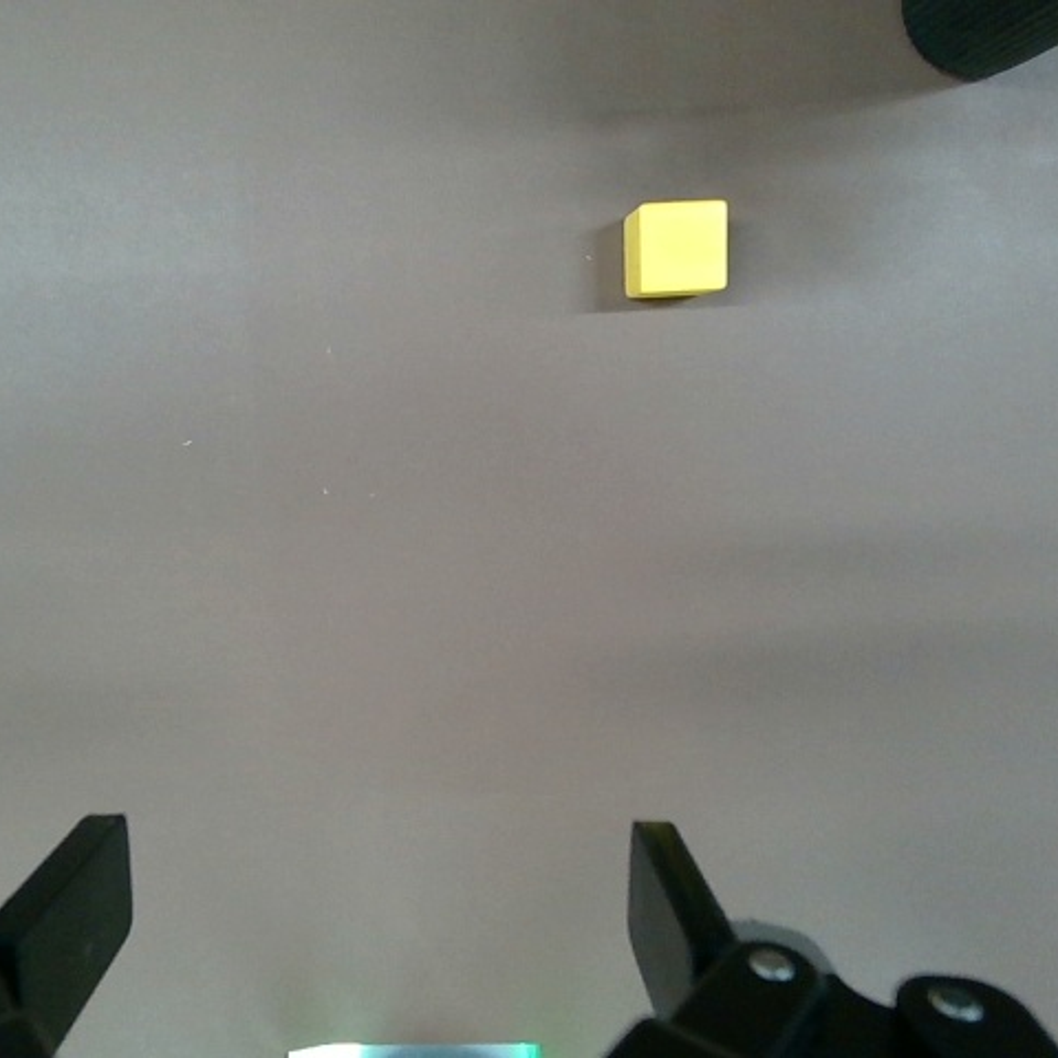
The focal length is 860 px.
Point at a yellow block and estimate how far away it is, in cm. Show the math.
Pixel: (675, 241)
Opposite edges: (624, 250), (726, 250)
Span in pixels = 726 − 624 = 102 px
True span ≈ 5.7 cm
Distance from the camera = focal length × true span / span in pixels = 860 × 5.7 / 102 = 48.1 cm
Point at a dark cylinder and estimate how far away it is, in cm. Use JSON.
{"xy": [970, 38], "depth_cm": 46.3}
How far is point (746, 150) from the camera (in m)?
0.520
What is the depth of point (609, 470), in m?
0.561
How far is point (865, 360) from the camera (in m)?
0.545
